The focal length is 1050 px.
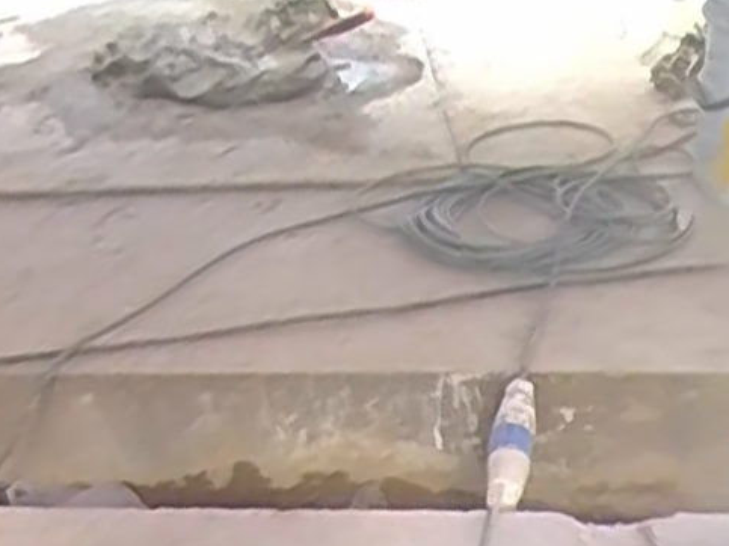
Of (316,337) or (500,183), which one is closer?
(316,337)

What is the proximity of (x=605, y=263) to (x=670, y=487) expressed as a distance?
0.38 meters

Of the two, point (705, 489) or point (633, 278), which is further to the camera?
point (633, 278)

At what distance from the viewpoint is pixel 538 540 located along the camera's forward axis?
1059 mm

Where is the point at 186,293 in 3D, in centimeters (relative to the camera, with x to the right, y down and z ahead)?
(-27.1, 3.1, 159.7)

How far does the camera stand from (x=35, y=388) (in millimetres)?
1444

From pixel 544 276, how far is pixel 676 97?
2.967ft

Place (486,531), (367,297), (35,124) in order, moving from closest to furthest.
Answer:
(486,531) → (367,297) → (35,124)

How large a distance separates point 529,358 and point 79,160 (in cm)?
115.8

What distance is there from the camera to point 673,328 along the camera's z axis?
1463 mm

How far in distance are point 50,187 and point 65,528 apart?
1.23 metres

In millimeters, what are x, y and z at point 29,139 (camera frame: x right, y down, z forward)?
(-789, -314, 2480)

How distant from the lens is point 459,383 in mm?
1388

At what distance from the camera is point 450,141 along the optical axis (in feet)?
6.84

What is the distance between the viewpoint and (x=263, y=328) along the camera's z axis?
4.834 feet

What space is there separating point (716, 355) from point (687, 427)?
0.12 meters

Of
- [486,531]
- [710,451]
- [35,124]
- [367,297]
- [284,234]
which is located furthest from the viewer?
[35,124]

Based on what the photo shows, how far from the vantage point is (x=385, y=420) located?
4.717ft

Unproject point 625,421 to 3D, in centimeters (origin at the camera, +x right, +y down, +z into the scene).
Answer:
(34.9, 19.9, 139.6)

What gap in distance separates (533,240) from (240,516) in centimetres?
75.0

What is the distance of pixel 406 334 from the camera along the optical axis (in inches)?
58.19

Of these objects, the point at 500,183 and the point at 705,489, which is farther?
the point at 500,183

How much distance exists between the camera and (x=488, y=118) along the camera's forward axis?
7.412 ft
